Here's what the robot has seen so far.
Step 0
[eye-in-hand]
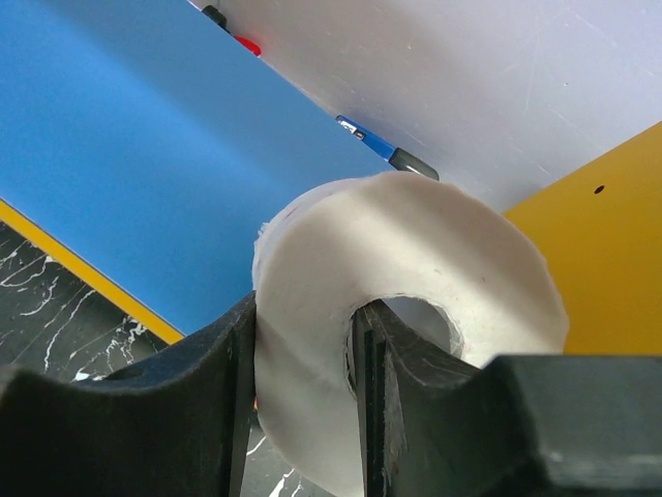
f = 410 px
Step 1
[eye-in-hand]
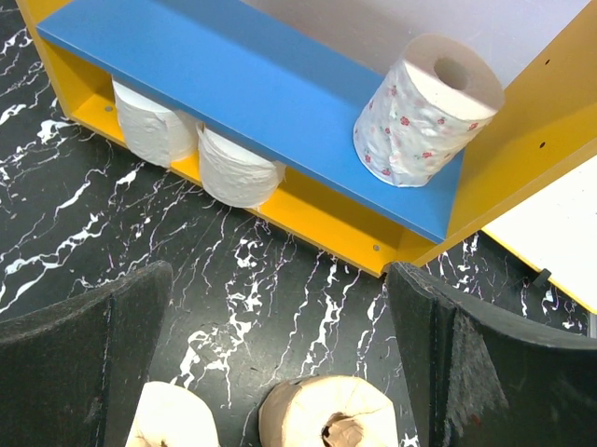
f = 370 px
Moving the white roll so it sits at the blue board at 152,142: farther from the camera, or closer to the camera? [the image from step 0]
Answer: farther
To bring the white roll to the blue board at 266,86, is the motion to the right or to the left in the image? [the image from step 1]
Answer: left
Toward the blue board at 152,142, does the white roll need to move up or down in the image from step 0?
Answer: up
